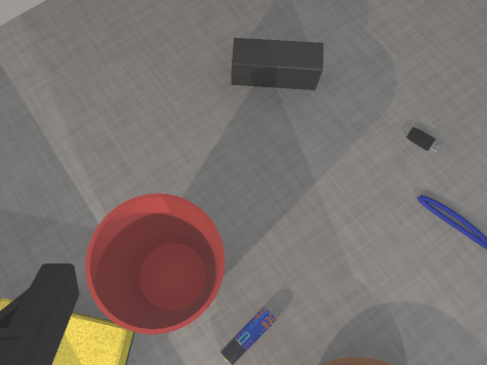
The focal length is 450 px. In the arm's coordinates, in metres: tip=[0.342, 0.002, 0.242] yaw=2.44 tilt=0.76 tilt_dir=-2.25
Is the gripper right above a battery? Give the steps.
Battery: pixel (248, 335)
Going straight down, the gripper lands at: (246, 310)
Error right in the image ≈ 0.001 m
Error up in the image ≈ -0.020 m
Image right, in the arm's axes = (cos(yaw), sin(yaw)) = (cos(2.44), sin(2.44)) = (-0.764, 0.645)
Image up, in the arm's axes = (-sin(yaw), cos(yaw)) = (-0.645, -0.764)
Move = error right · image right + error up · image up = 0.001 · (-0.764, 0.645) + (-0.020) · (-0.645, -0.764) = (0.012, 0.016) m
Goal = tip + move = (0.342, 0.002) + (0.012, 0.016) = (0.354, 0.018) m
Length of the move = √(0.012² + 0.016²) = 0.02000 m
Lined up (within 0.02 m)? 0.02000 ≥ 0.02, so no
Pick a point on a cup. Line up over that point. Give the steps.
Cup: pixel (155, 264)
Going straight down, the gripper lands at: (246, 310)
Error right in the image ≈ -0.076 m
Error up in the image ≈ 0.039 m
Image right, in the arm's axes = (cos(yaw), sin(yaw)) = (cos(2.44), sin(2.44)) = (-0.764, 0.645)
Image up, in the arm's axes = (-sin(yaw), cos(yaw)) = (-0.645, -0.764)
Move = error right · image right + error up · image up = -0.076 · (-0.764, 0.645) + 0.039 · (-0.645, -0.764) = (0.033, -0.079) m
Goal = tip + move = (0.342, 0.002) + (0.033, -0.079) = (0.375, -0.077) m
Length of the move = √(0.033² + (-0.079)²) = 0.086 m
Lined up before the move (within 0.02 m)? 0.086 ≥ 0.02, so no
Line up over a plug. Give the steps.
Plug: pixel (422, 139)
Going straight down, the gripper lands at: (246, 310)
Error right in the image ≈ 0.165 m
Error up in the image ≈ 0.146 m
Image right, in the arm's axes = (cos(yaw), sin(yaw)) = (cos(2.44), sin(2.44)) = (-0.764, 0.645)
Image up, in the arm's axes = (-sin(yaw), cos(yaw)) = (-0.645, -0.764)
Move = error right · image right + error up · image up = 0.165 · (-0.764, 0.645) + 0.146 · (-0.645, -0.764) = (-0.220, -0.005) m
Goal = tip + move = (0.342, 0.002) + (-0.220, -0.005) = (0.122, -0.003) m
Length of the move = √((-0.220)² + (-0.005)²) = 0.220 m
Lined up before the move (within 0.02 m)? 0.220 ≥ 0.02, so no
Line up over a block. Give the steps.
Block: pixel (277, 64)
Going straight down, the gripper lands at: (246, 310)
Error right in the image ≈ 0.034 m
Error up in the image ≈ 0.208 m
Image right, in the arm's axes = (cos(yaw), sin(yaw)) = (cos(2.44), sin(2.44)) = (-0.764, 0.645)
Image up, in the arm's axes = (-sin(yaw), cos(yaw)) = (-0.645, -0.764)
Move = error right · image right + error up · image up = 0.034 · (-0.764, 0.645) + 0.208 · (-0.645, -0.764) = (-0.160, -0.137) m
Goal = tip + move = (0.342, 0.002) + (-0.160, -0.137) = (0.182, -0.135) m
Length of the move = √((-0.160)² + (-0.137)²) = 0.211 m
Lined up before the move (within 0.02 m)? 0.211 ≥ 0.02, so no
